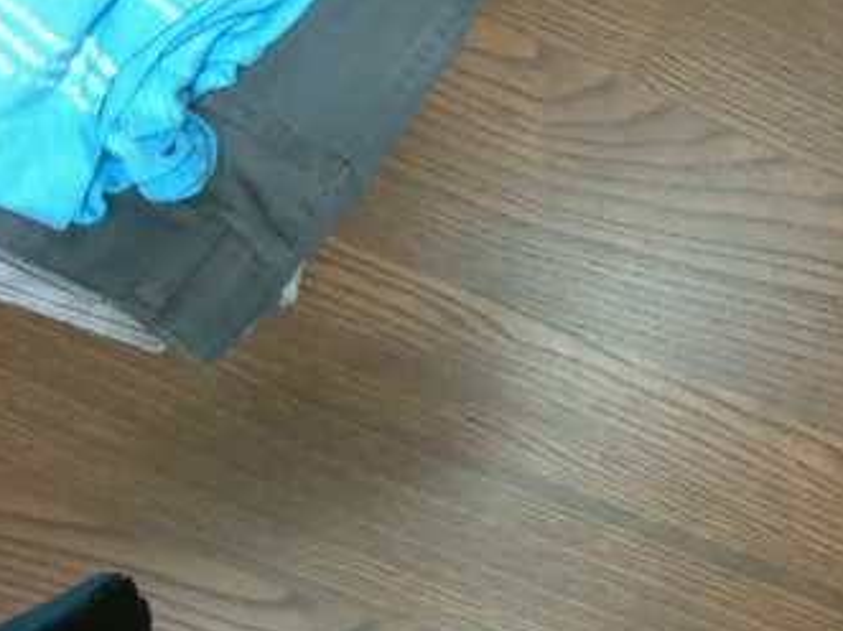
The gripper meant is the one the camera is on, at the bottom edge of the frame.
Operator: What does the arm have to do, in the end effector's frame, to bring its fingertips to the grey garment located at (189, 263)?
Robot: 13.0 cm left; 3.9 cm down; 21.1 cm forward
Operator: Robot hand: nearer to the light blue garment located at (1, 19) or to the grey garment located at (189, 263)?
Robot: the grey garment
